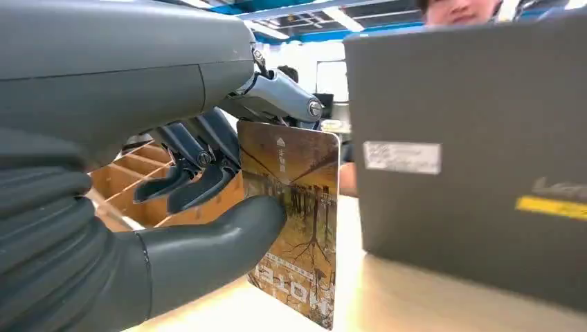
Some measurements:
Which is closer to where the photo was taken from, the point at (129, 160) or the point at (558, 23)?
point at (558, 23)
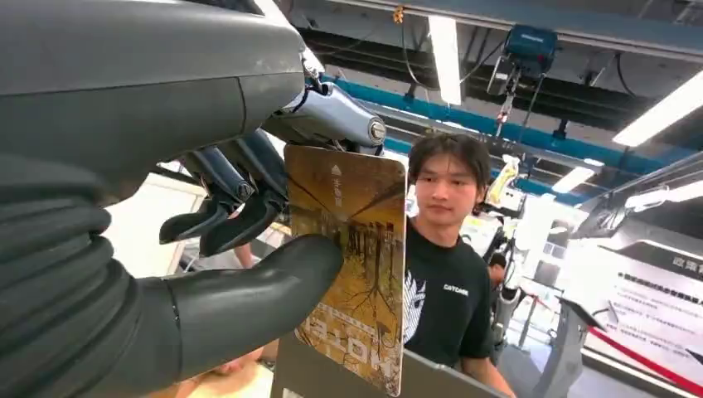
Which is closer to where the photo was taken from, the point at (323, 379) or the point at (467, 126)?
point at (323, 379)
